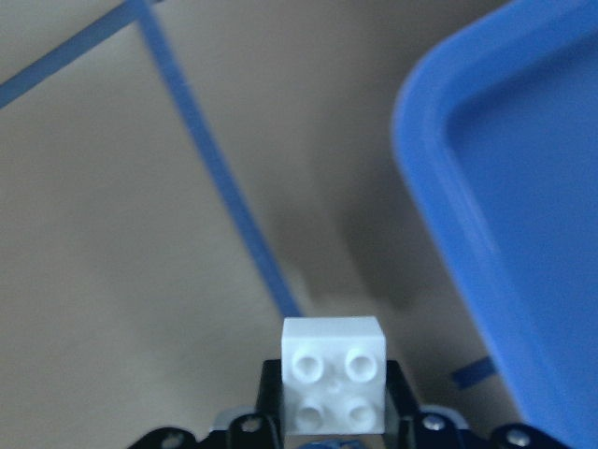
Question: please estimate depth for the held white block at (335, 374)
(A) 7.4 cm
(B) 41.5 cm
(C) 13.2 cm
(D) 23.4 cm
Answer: C

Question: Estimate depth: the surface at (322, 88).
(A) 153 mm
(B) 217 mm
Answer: B

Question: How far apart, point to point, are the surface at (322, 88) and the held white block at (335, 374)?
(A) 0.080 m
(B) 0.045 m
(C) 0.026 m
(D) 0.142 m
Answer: D

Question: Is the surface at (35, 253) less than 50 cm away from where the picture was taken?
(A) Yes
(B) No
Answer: A

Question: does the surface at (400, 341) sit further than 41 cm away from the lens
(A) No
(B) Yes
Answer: A

